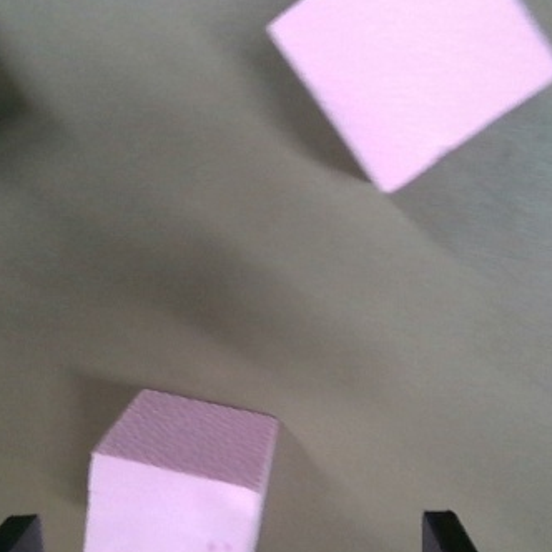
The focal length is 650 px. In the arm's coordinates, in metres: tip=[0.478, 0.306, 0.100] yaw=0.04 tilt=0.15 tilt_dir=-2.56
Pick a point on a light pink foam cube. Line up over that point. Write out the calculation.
Light pink foam cube: at (178, 479)
Spot straight below the gripper: (280, 382)
Error right in the image ≈ -0.028 m
Error up in the image ≈ -0.015 m
Image right, in the arm's axes = (cos(yaw), sin(yaw)) = (cos(0.04), sin(0.04)) = (0.999, 0.040)
Image up, in the arm's axes = (-sin(yaw), cos(yaw)) = (-0.040, 0.999)
Move = error right · image right + error up · image up = -0.028 · (0.999, 0.040) + (-0.015) · (-0.040, 0.999) = (-0.027, -0.016) m
Goal = tip + move = (0.478, 0.306) + (-0.027, -0.016) = (0.451, 0.290) m
Distance to move = √((-0.027)² + (-0.016)²) = 0.031 m
Lined up before moving (within 0.02 m)? 0.031 ≥ 0.02, so no
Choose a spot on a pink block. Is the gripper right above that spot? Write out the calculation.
Pink block: at (418, 44)
Spot straight below the gripper: (280, 382)
Error right in the image ≈ 0.046 m
Error up in the image ≈ 0.121 m
Image right, in the arm's axes = (cos(yaw), sin(yaw)) = (cos(0.04), sin(0.04)) = (0.999, 0.040)
Image up, in the arm's axes = (-sin(yaw), cos(yaw)) = (-0.040, 0.999)
Move = error right · image right + error up · image up = 0.046 · (0.999, 0.040) + 0.121 · (-0.040, 0.999) = (0.041, 0.123) m
Goal = tip + move = (0.478, 0.306) + (0.041, 0.123) = (0.519, 0.429) m
Distance to move = √(0.041² + 0.123²) = 0.130 m
Lined up (within 0.02 m)? 0.130 ≥ 0.02, so no
